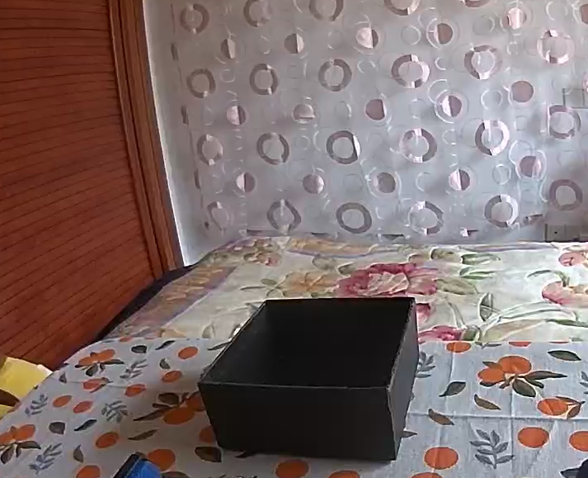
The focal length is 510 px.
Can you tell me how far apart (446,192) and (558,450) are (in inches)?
76.90

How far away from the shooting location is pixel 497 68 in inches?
74.84

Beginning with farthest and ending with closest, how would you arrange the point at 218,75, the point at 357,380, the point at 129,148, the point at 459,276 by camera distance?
the point at 218,75, the point at 129,148, the point at 459,276, the point at 357,380

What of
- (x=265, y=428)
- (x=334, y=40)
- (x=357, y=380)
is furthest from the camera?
(x=334, y=40)

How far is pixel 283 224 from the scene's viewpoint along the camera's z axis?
240.3 centimetres

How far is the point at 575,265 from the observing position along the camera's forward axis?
3.842ft

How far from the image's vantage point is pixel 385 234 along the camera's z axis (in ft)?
7.437

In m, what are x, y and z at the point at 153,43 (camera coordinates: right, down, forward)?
(-0.709, -0.976, 2.325)

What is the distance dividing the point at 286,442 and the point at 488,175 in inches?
77.42

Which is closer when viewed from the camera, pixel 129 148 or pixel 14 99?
pixel 14 99

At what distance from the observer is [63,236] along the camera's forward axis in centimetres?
115.7

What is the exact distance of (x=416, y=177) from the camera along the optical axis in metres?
2.148

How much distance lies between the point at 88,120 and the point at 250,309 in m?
0.668

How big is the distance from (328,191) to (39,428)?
197.0cm

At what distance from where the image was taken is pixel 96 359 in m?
0.512

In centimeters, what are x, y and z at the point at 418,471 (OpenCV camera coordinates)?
(7.3, 13.9, 27.6)

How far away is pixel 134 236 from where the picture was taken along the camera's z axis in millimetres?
1427

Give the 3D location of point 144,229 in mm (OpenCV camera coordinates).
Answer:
(-446, -36, 1477)

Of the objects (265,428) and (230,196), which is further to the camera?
(230,196)

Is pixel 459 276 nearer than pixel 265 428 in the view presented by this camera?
No

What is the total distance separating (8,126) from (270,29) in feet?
4.707

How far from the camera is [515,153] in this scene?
77.92 inches

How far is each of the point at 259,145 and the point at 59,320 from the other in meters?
1.414
